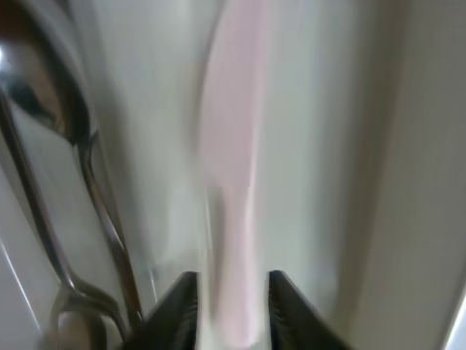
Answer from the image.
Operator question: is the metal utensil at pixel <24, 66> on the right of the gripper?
no

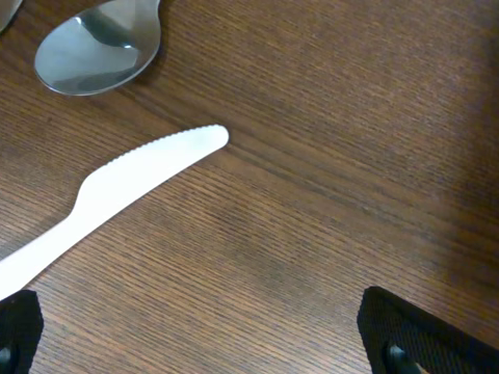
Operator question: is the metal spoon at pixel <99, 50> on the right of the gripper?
no

